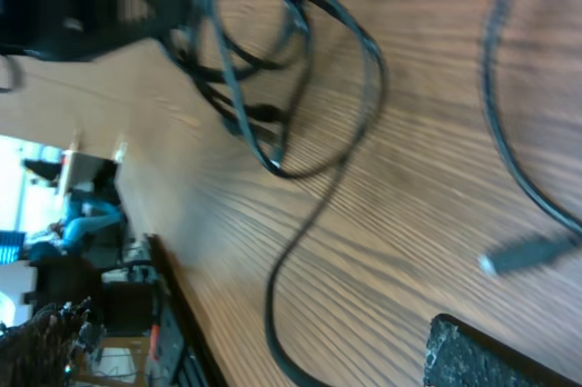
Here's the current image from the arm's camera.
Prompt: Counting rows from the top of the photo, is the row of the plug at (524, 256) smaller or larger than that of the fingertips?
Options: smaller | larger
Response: smaller

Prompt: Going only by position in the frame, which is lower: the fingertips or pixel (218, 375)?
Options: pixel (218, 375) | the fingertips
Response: pixel (218, 375)

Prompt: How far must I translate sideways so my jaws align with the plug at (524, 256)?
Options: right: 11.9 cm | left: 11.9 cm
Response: right: 11.9 cm

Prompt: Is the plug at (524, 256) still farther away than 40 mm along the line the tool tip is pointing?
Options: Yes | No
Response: Yes

